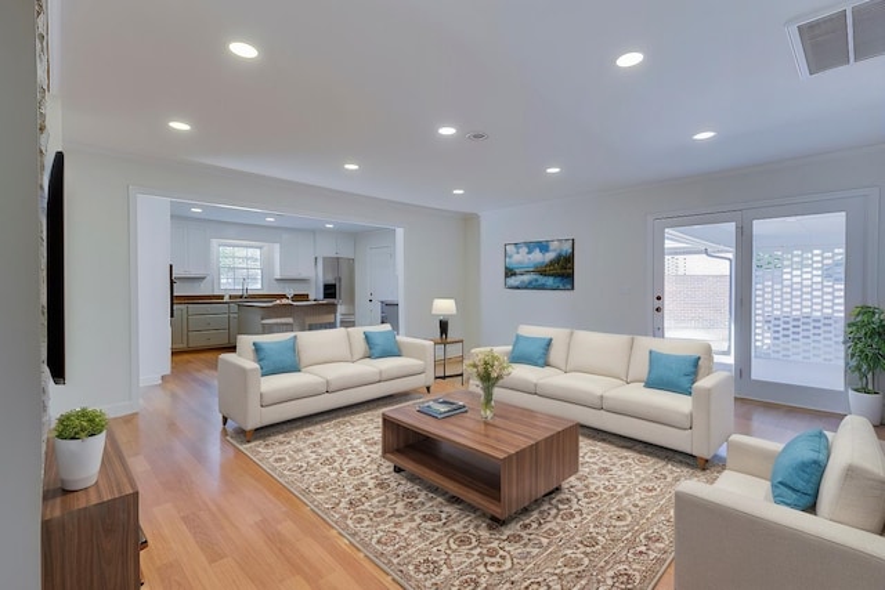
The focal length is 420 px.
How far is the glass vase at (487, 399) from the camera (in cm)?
280.1
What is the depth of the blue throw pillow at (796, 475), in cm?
152.8
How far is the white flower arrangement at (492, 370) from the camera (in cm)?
277.1
